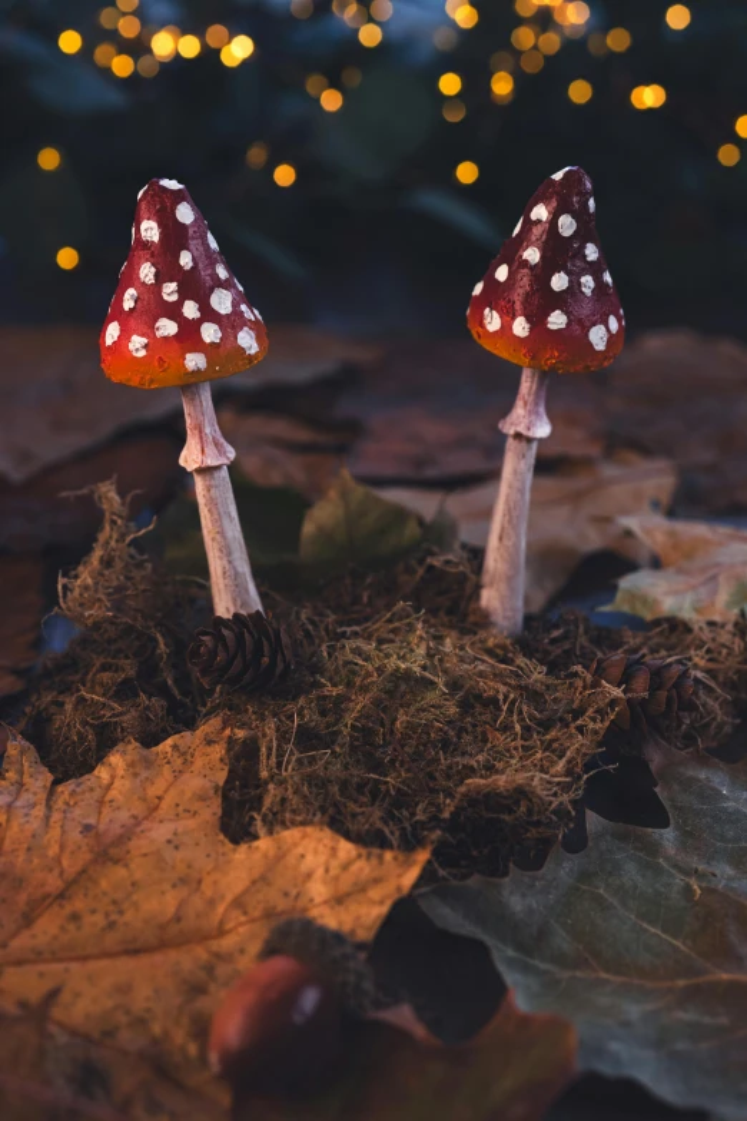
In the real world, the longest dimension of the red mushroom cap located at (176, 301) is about 4.5 cm.
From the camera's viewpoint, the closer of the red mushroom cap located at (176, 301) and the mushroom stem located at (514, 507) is the red mushroom cap.
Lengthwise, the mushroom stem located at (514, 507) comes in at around 6.6 cm.
